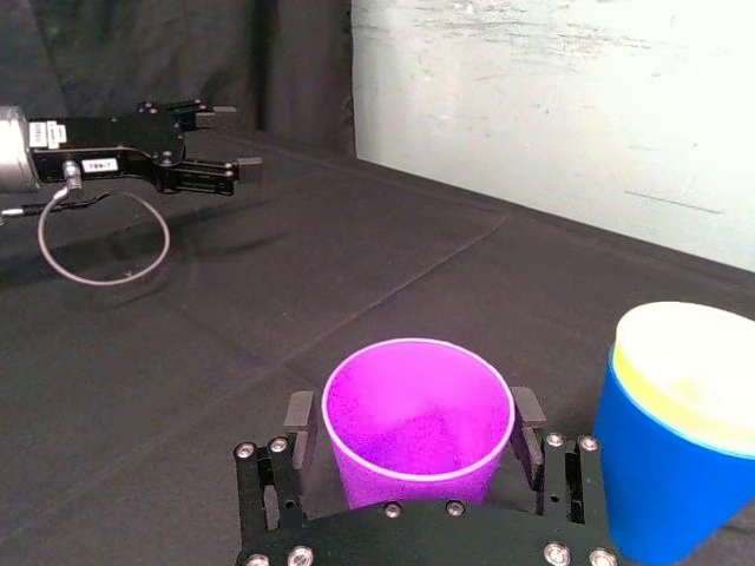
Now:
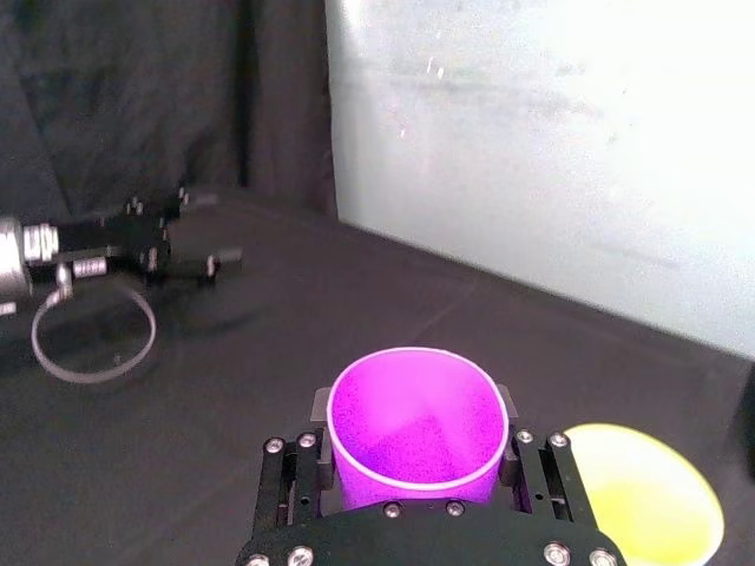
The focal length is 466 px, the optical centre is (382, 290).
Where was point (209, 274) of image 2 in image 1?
[227, 175]
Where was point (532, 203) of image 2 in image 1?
[563, 148]
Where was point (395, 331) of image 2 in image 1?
[422, 256]
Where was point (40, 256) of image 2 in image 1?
[47, 146]
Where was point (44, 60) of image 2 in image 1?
out of view
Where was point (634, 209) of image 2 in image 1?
[675, 150]
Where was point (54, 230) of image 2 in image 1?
[62, 126]
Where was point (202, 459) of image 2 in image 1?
[217, 365]
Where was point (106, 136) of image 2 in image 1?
[120, 68]
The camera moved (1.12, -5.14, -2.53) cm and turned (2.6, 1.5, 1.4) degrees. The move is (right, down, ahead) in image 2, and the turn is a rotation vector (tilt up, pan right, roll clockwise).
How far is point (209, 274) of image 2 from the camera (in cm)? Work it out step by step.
Match in image 1: (227, 175)
Lens distortion: small
Corrected for the turn = (227, 175) rotated by (-2.6, -1.5, -1.4) degrees = (212, 200)
Shift in y = 200 − 274 = -74 px
Pixels from centre = 200 − 290 = -90 px
Depth = (focal length × move down − pixels from centre × move ahead) ÷ shift = (466 × (-5.14) − (-90) × (-2.53)) ÷ (-74) = (-2395.24 − 227.7) ÷ (-74) = -2622.94 ÷ (-74) = 35.4 cm
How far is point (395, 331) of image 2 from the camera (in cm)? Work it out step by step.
Match in image 1: (422, 256)
Lens distortion: small
Corrected for the turn = (422, 256) rotated by (-2.6, -1.5, -1.4) degrees = (409, 276)
Shift in y = 276 − 331 = -55 px
Pixels from centre = 276 − 290 = -14 px
Depth = (focal length × move down − pixels from centre × move ahead) ÷ shift = (466 × (-5.14) − (-14) × (-2.53)) ÷ (-55) = (-2395.24 − 35.42) ÷ (-55) = -2430.66 ÷ (-55) = 44.2 cm
